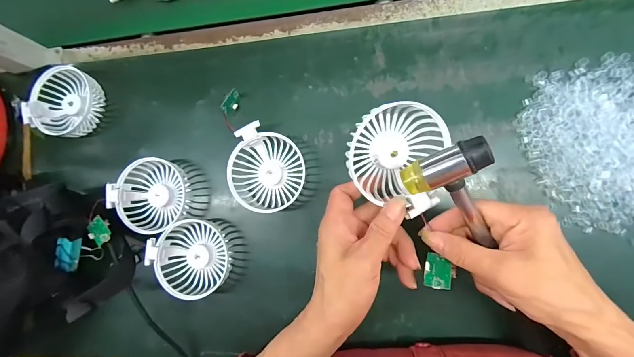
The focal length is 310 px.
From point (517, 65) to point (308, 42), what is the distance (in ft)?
0.782

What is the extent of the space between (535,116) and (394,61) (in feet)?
0.530

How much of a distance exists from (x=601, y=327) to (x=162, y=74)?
0.498 m

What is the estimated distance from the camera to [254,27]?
399 millimetres

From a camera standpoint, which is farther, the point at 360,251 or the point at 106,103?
the point at 106,103

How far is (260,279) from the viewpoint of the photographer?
37.0cm

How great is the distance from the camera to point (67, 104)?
404mm

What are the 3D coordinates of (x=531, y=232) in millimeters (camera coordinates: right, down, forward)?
(148, 37, 212)

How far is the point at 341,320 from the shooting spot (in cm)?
23.7

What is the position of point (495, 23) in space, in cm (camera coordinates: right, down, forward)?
(20.0, -17.4, 34.6)

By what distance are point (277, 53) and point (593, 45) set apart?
349 mm

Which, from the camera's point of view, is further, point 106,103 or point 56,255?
point 106,103

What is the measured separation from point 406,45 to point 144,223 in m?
0.381

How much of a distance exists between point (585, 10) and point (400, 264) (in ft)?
1.110

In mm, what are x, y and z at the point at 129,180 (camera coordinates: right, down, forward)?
(-233, 2, 383)

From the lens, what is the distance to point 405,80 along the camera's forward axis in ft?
1.177

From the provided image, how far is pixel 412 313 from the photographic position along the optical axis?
350 millimetres

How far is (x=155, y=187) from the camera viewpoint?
0.381 meters

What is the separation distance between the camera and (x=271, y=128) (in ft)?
1.224

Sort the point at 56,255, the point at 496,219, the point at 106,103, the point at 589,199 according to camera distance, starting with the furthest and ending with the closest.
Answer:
1. the point at 106,103
2. the point at 56,255
3. the point at 589,199
4. the point at 496,219

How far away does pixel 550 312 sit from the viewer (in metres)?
0.204

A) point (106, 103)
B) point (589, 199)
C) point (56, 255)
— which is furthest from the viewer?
point (106, 103)
